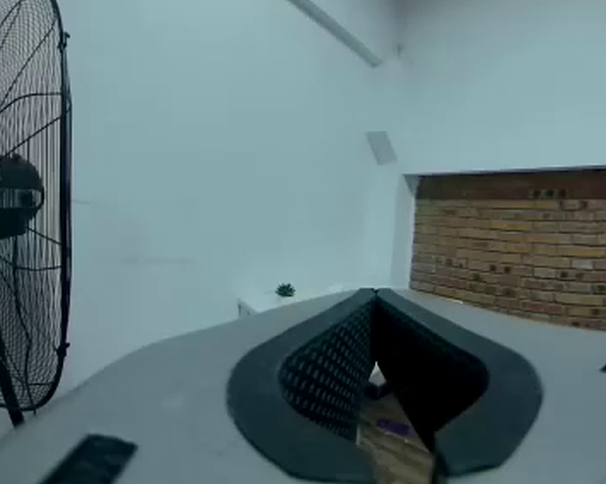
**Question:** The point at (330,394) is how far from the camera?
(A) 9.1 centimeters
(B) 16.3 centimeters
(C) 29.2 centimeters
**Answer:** A

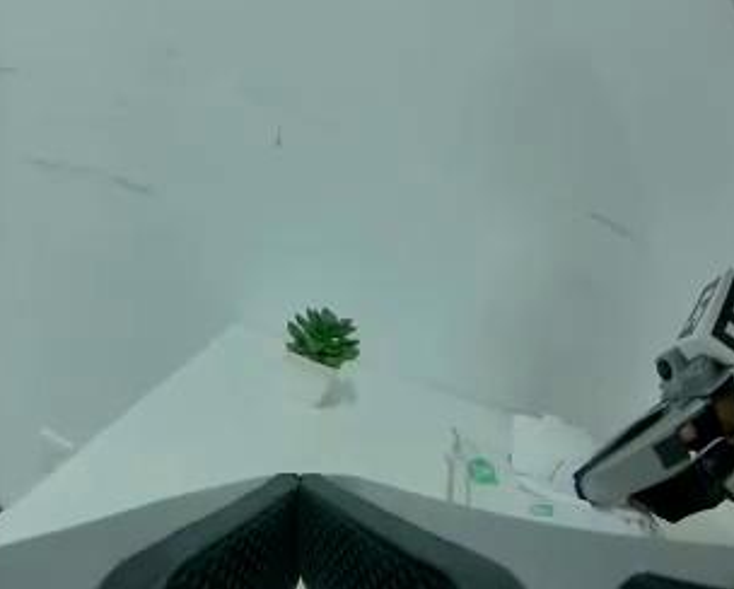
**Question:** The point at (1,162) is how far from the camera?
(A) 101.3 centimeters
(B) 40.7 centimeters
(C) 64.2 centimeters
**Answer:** B

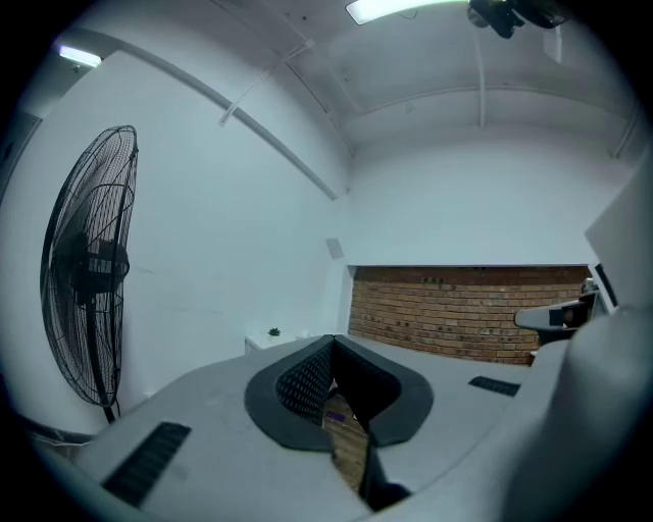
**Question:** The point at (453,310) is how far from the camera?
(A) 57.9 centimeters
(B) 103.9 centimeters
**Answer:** B

